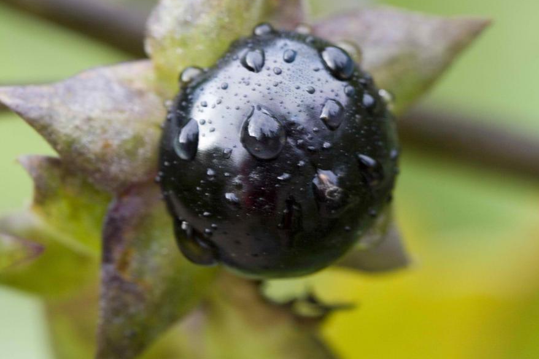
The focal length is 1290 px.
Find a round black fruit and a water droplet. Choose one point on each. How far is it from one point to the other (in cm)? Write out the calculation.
Round black fruit: pixel (277, 156), depth ≈ 7.1 cm
Water droplet: pixel (263, 134), depth ≈ 7.0 cm
Difference in the image plane ≈ 0.1 cm
Depth difference = 7.1 - 7.0 = 0.1 cm
Distance = √(difference in the image plane² + depth difference²) = √(0.1² + 0.1²) = 0.1 cm
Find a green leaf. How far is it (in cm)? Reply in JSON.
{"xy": [402, 46], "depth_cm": 8.4}
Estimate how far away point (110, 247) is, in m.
0.08
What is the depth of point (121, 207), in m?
0.08
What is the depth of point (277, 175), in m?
0.07
